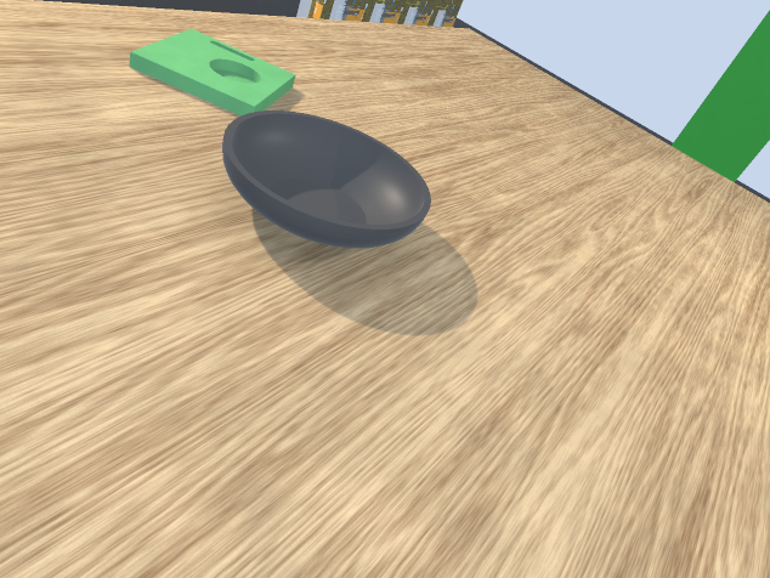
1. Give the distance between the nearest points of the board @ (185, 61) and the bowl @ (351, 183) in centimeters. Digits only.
6.2
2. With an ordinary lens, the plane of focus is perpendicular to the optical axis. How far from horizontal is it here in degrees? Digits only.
55
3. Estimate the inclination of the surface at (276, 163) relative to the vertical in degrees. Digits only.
60
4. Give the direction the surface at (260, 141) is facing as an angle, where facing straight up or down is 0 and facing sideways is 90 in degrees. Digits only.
53
